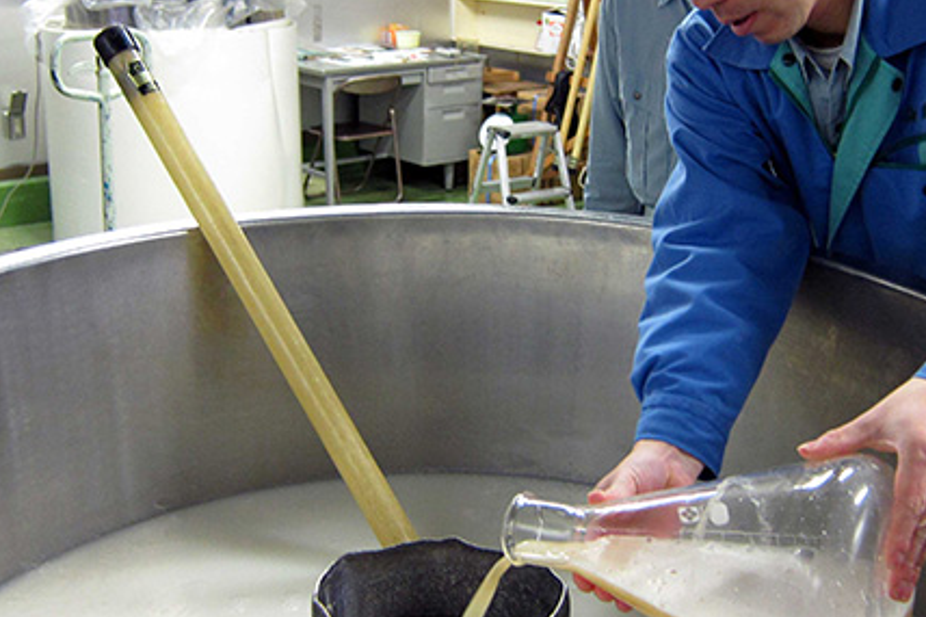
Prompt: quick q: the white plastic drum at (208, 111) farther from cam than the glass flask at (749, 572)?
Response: Yes

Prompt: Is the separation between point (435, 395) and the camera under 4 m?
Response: Yes

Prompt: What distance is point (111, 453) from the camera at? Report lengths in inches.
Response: 82.1 in

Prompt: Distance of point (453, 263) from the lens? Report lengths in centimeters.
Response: 223.0 cm

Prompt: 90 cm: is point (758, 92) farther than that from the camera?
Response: Yes

